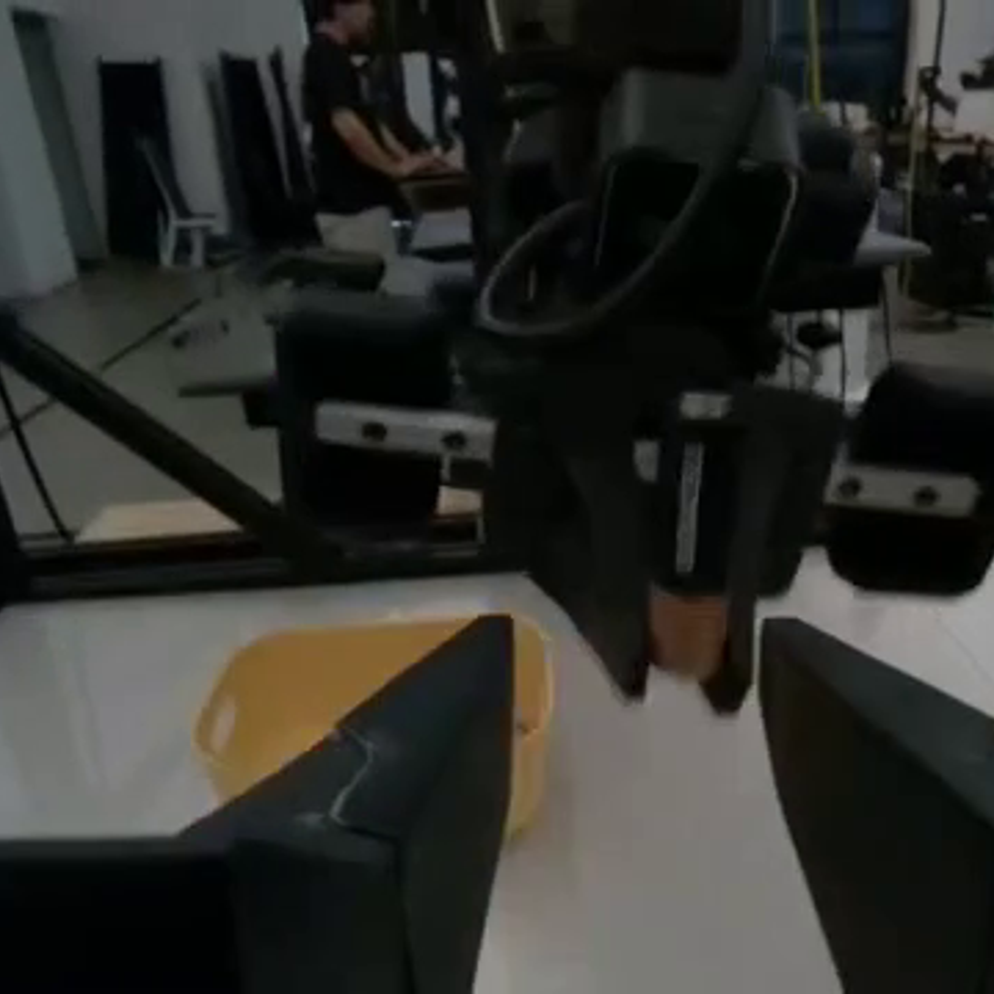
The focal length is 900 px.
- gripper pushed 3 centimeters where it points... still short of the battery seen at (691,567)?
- Yes.
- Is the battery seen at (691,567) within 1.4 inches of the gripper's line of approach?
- Yes.
